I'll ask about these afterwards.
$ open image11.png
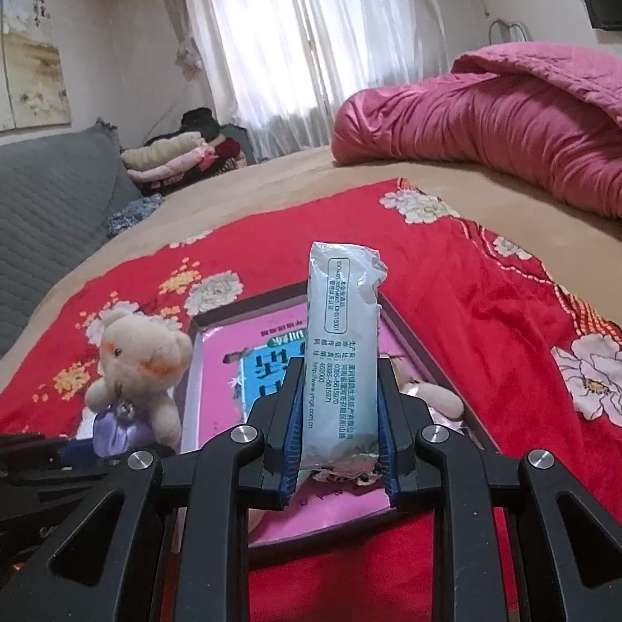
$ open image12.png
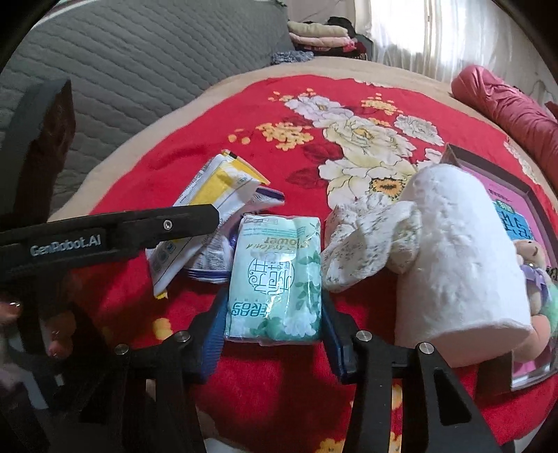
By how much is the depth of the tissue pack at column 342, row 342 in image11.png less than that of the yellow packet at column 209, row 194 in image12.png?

3.1 cm

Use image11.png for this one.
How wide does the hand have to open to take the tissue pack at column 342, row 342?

2.2 cm

